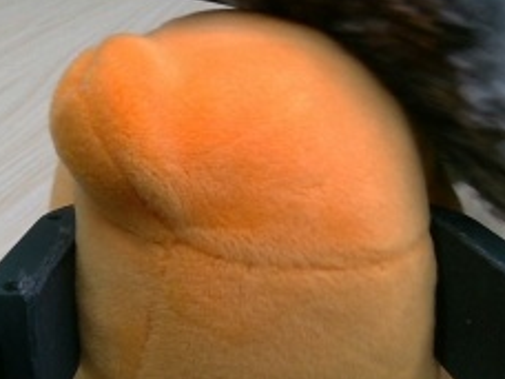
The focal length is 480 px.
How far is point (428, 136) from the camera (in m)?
0.09
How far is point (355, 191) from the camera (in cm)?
7.1
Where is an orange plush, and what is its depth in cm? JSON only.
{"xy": [238, 151], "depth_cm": 6.8}
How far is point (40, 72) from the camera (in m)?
0.36
